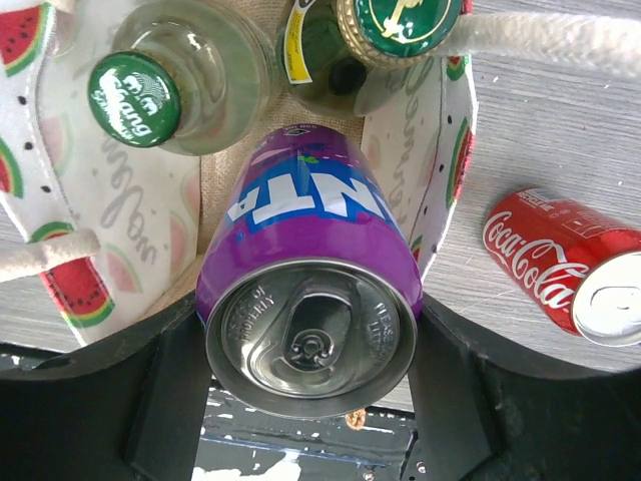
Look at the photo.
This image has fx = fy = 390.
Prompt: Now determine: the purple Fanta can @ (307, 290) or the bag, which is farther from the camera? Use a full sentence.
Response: In this photo, of the purple Fanta can @ (307, 290) and the bag, the more distant one is the bag.

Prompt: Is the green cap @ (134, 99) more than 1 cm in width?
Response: yes

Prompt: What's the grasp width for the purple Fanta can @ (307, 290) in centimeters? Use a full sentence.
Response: The real width of the purple Fanta can @ (307, 290) is roughly 5.7 cm.

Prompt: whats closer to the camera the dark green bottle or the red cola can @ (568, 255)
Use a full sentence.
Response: Of the dark green bottle and the red cola can @ (568, 255), nearest the camera position is the dark green bottle.

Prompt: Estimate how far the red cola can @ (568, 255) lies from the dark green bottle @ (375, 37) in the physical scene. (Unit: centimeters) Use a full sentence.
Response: The distance separating the dark green bottle @ (375, 37) and the red cola can @ (568, 255) is roughly 17.1 cm.

